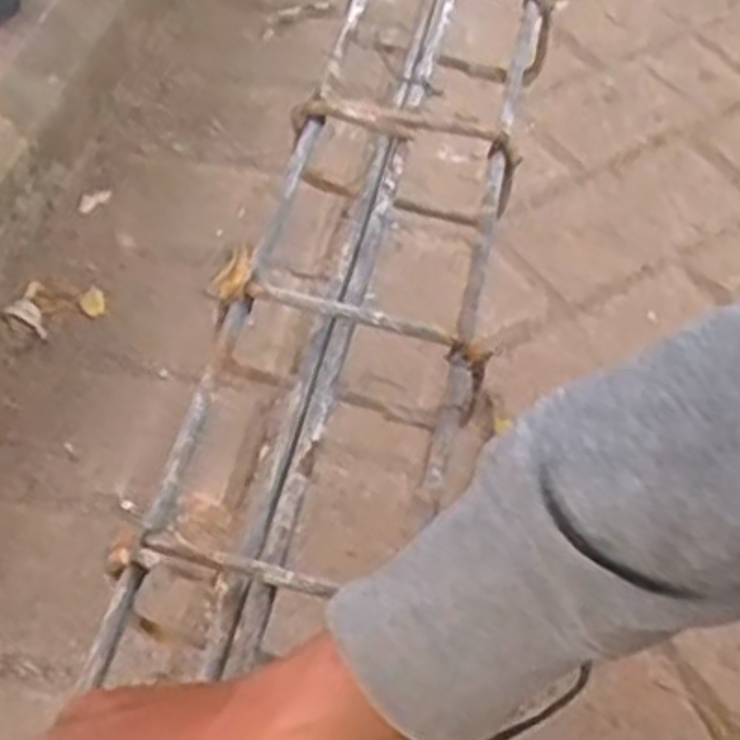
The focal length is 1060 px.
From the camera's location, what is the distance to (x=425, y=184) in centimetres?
83.8

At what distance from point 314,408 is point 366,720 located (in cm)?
21.4

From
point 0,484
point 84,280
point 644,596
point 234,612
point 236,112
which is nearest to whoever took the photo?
point 644,596

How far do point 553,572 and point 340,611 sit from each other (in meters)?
0.068

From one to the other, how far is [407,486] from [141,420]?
179 mm

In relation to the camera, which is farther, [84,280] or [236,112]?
[236,112]

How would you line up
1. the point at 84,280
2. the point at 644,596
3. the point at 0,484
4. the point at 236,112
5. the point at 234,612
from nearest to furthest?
1. the point at 644,596
2. the point at 234,612
3. the point at 0,484
4. the point at 84,280
5. the point at 236,112

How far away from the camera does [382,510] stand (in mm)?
666

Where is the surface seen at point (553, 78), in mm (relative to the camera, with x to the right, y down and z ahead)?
(158, -250, 892)

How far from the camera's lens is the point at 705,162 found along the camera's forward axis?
33.05 inches

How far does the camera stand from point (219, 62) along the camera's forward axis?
911mm

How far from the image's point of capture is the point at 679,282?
0.765 m

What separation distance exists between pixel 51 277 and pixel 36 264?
0.051ft

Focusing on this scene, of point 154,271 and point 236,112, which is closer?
point 154,271

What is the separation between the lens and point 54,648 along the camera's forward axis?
0.612 metres

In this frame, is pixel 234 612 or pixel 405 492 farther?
pixel 405 492

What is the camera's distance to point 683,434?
311mm

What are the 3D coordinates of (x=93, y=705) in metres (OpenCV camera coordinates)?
(-0.094, 0.114, 0.372)

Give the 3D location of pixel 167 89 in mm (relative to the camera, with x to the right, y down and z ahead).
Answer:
(-170, -235, 885)

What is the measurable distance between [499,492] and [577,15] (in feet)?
2.400

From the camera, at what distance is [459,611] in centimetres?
32.2

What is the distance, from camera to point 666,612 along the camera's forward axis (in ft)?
1.023

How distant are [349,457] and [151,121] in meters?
0.357
